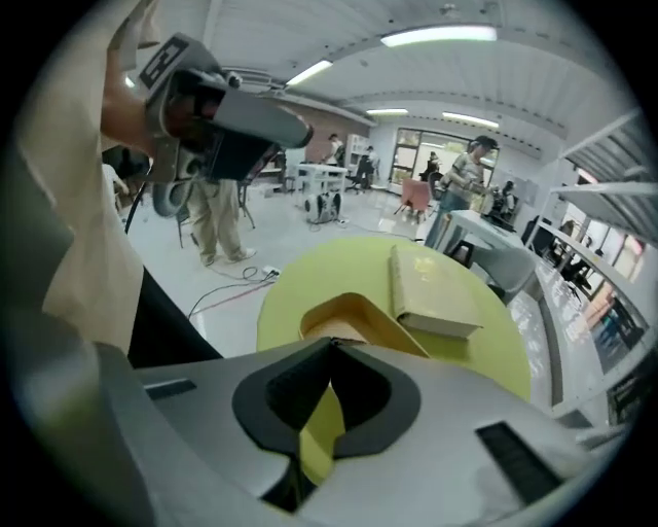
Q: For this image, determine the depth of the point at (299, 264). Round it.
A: 34 cm.
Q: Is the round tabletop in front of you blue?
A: No, the round tabletop is yellow-green.
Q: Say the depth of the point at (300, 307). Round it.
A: 25 cm.
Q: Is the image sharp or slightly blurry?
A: Slightly blurry
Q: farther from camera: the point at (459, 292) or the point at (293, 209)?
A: The point at (293, 209).
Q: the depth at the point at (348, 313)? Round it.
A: 24 cm.
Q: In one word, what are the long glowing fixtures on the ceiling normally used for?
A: Lighting
